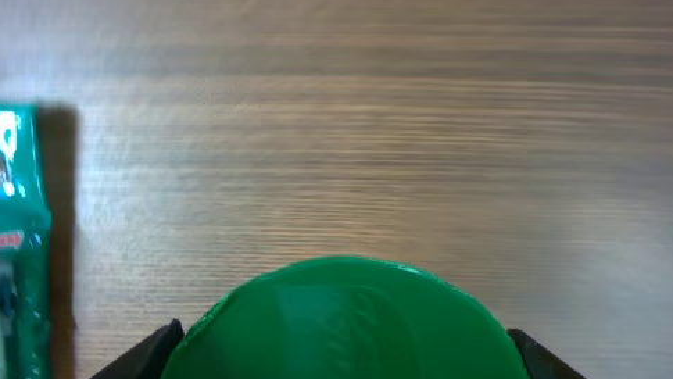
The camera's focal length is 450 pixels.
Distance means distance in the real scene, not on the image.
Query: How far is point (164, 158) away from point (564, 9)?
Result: 7.4 inches
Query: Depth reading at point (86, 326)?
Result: 8.1 inches
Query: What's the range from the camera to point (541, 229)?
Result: 7.7 inches
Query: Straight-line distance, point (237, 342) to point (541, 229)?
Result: 6.4 inches
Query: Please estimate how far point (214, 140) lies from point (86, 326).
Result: 4.0 inches
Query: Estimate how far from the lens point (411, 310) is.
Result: 3.0 inches
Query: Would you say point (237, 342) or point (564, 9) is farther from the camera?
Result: point (564, 9)
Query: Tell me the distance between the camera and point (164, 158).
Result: 8.0 inches
